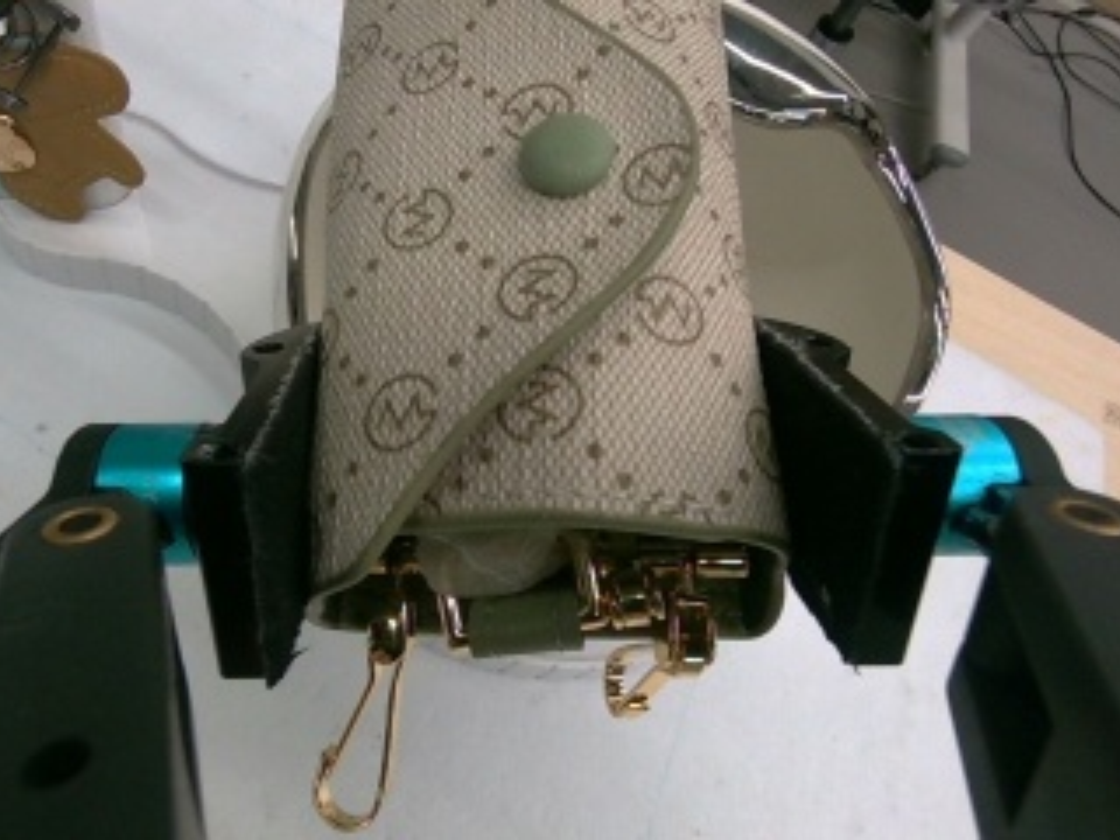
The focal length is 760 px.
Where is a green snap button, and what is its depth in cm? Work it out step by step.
Location: (565, 155)
Endpoints: (521, 144), (609, 166)
Apparent span = √((609 − 521)² + (166 − 144)²) = 91 px
Physical span ≈ 1.1 cm
Depth = focal length × physical span ÷ apparent span = 760 × 1.1 ÷ 91 = 9.2 cm
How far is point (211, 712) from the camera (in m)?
0.17
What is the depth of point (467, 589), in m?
0.09
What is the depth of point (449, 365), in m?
0.09
